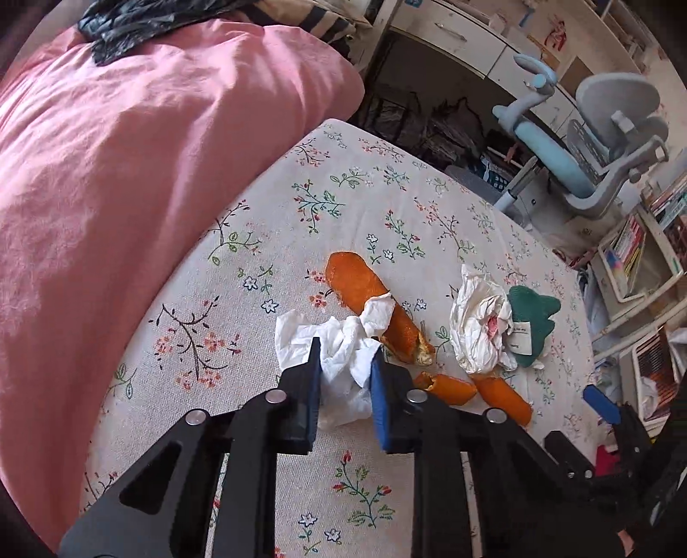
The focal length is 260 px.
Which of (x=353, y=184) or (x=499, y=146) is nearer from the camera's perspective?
(x=353, y=184)

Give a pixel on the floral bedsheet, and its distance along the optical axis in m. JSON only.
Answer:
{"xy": [300, 206], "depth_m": 0.201}

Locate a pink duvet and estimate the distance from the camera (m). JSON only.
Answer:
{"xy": [129, 171], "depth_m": 0.120}

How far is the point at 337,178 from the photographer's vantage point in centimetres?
23.4

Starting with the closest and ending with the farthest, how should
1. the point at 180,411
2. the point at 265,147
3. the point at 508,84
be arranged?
the point at 180,411 < the point at 265,147 < the point at 508,84

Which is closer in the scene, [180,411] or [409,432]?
[409,432]

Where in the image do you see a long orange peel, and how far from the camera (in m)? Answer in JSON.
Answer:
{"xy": [360, 291], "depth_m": 0.161}

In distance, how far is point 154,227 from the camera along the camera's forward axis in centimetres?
13.6

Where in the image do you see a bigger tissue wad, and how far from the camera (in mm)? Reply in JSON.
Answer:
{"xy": [476, 326], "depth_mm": 161}

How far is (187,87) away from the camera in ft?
0.544

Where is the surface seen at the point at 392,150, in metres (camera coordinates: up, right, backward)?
(0.160, 0.063, -0.297)

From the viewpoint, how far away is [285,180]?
0.685 feet

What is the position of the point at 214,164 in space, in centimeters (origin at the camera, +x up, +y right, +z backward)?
(8.7, -9.6, -17.1)

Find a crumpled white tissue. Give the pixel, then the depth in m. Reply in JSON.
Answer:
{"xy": [339, 365], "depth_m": 0.112}

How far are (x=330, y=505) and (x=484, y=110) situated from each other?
1740 millimetres

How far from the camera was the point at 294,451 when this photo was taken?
6.5 cm

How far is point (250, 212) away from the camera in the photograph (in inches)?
7.12

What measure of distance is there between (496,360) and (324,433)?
0.125 meters

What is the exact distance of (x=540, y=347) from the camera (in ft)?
0.548

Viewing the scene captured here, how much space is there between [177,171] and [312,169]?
0.396 ft

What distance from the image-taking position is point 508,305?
0.173 meters

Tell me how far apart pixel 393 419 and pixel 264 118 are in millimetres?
267
